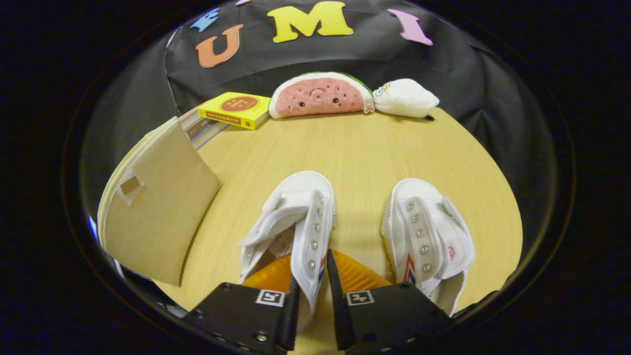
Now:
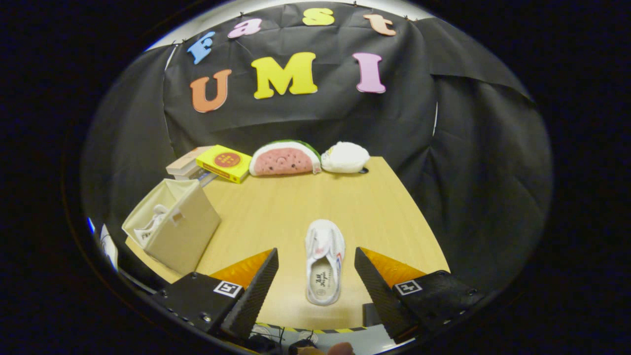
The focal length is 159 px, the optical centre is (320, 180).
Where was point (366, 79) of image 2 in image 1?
[409, 30]
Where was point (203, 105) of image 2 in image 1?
[211, 60]
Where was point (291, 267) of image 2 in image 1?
hidden
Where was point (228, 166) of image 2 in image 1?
[239, 110]
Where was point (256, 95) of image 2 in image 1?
[276, 40]
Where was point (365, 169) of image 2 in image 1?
[429, 117]
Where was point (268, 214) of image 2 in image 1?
[299, 169]
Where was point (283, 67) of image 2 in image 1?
[307, 12]
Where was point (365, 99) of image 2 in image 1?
[412, 47]
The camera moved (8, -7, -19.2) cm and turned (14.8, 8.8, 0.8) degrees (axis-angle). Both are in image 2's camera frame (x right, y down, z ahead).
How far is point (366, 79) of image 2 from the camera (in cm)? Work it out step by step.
Same point in image 1: (409, 30)
Lens distortion: too large to triangulate
Depth ~ 65.5 cm
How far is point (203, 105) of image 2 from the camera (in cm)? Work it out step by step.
Same point in image 1: (211, 60)
Lens distortion: too large to triangulate
Depth ~ 68.8 cm
